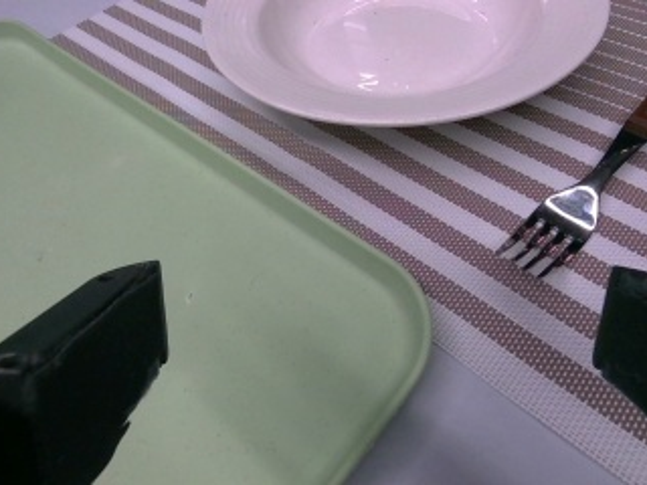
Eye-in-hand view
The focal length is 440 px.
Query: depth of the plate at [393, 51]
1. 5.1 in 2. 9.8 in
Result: 2
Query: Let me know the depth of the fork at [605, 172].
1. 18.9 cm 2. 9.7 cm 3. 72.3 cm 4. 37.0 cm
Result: 1
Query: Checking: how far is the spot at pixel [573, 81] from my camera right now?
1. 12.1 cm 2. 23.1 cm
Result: 2
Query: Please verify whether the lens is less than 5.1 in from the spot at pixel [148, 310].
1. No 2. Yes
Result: 2
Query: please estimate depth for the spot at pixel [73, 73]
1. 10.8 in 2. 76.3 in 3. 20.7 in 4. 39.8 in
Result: 1
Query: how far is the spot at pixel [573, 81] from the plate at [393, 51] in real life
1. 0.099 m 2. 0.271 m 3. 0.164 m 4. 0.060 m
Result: 1
